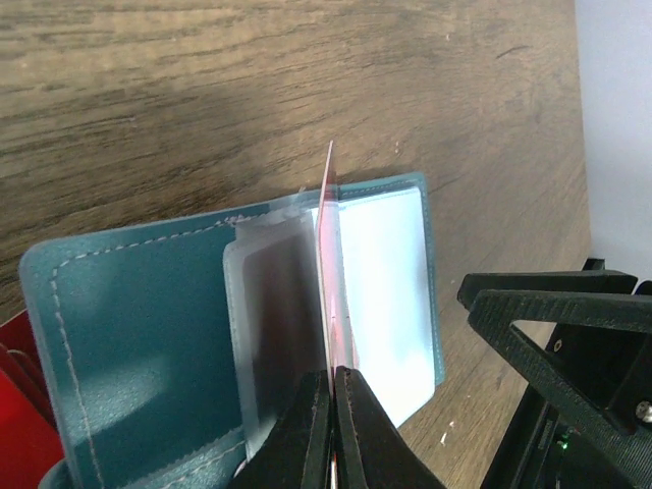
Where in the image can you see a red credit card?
(328, 255)

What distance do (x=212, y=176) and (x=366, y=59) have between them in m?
0.089

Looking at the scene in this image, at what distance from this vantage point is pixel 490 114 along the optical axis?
25.4cm

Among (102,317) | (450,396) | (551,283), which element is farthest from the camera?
(450,396)

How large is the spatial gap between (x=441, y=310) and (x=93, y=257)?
0.582 ft

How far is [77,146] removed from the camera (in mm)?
88

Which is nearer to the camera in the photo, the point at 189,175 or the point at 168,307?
the point at 168,307

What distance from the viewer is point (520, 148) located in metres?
0.296

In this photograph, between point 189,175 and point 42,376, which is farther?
point 189,175

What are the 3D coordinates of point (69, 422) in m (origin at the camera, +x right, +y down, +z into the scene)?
(-0.045, 0.030, 0.069)

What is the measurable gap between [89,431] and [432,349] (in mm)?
141

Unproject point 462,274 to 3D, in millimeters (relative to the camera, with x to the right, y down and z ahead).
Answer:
(75, 15, 228)

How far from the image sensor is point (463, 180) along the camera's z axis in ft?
0.744

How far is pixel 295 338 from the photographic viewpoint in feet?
0.332

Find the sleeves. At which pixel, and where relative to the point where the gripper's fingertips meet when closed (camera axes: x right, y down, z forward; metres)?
(382, 285), offset (0.019, -0.021, 0.051)

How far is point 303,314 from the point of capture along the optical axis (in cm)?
10.5

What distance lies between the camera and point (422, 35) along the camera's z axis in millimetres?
192

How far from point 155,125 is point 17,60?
0.029 meters

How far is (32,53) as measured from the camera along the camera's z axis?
8.1 cm
